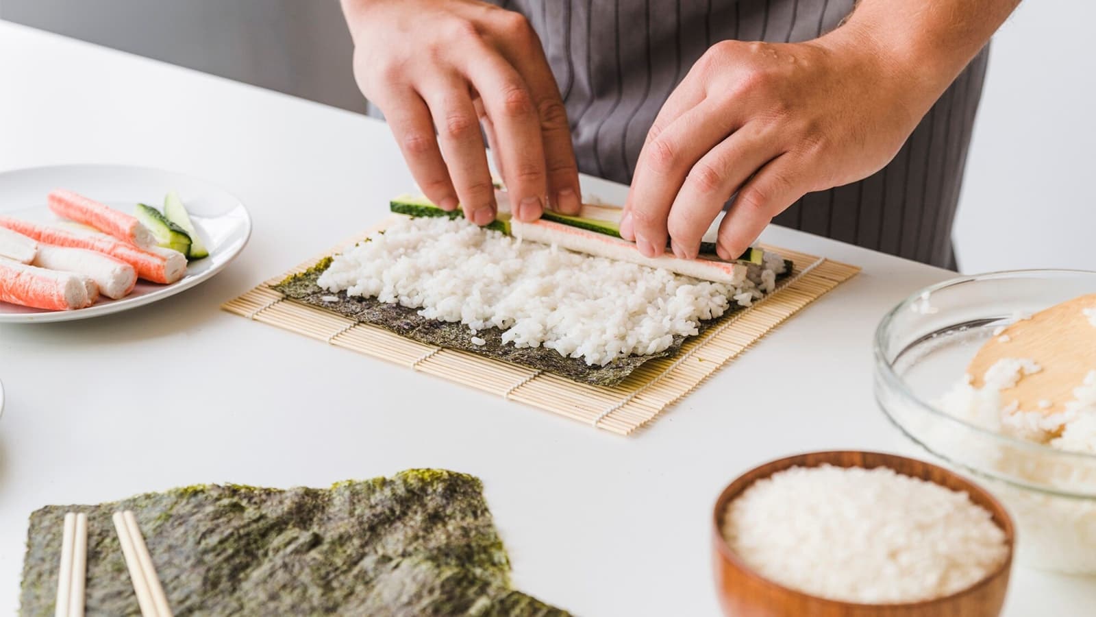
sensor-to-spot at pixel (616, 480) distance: 67.8 centimeters.
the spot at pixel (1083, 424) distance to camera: 60.7 centimeters.
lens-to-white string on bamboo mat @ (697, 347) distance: 76.7 centimeters.
